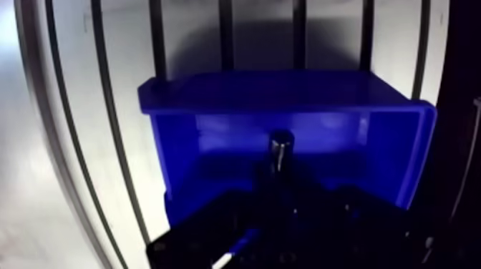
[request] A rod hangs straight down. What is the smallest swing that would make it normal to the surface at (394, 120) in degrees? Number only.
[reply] 90
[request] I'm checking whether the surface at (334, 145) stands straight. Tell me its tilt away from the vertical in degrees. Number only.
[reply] 87
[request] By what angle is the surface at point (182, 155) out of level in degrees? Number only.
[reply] 64
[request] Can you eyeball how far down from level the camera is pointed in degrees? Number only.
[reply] 63
